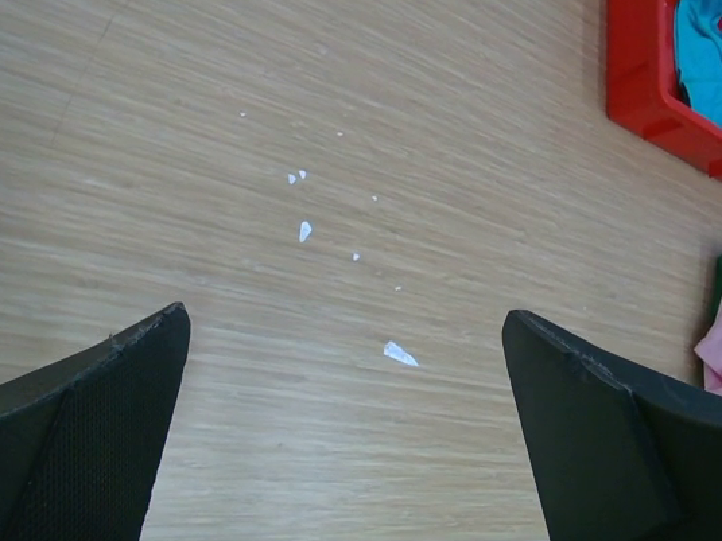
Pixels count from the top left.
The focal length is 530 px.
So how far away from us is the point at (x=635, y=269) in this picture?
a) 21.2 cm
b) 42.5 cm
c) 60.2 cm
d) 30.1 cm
c) 60.2 cm
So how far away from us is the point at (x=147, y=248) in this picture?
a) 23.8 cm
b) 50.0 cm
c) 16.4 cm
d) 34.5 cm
d) 34.5 cm
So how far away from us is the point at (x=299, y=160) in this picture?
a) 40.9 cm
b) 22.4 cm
a) 40.9 cm
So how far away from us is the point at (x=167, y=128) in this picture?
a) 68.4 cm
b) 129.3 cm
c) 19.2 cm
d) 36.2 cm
d) 36.2 cm
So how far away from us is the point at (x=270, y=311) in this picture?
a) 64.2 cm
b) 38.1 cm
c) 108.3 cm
b) 38.1 cm
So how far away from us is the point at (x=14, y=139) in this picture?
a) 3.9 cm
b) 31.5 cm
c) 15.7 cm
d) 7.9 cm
b) 31.5 cm
